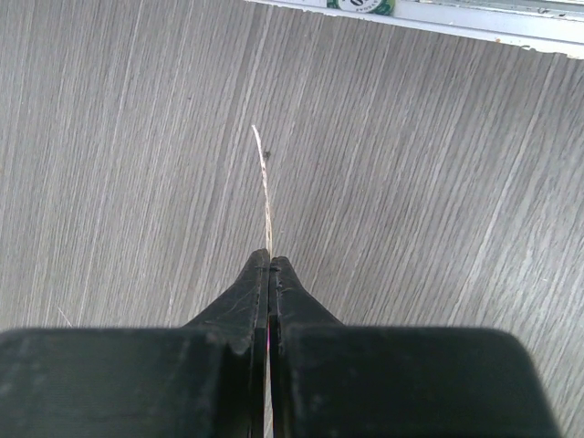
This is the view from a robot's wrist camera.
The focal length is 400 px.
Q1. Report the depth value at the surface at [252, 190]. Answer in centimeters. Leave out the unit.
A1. 22.3

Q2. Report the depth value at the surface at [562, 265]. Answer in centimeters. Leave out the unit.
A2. 17.3

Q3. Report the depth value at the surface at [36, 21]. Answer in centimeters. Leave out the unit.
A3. 27.6

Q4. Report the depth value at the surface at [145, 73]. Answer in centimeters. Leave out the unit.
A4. 24.5

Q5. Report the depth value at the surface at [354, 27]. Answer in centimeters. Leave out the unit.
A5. 19.8

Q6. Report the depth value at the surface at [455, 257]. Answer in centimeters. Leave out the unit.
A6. 18.8

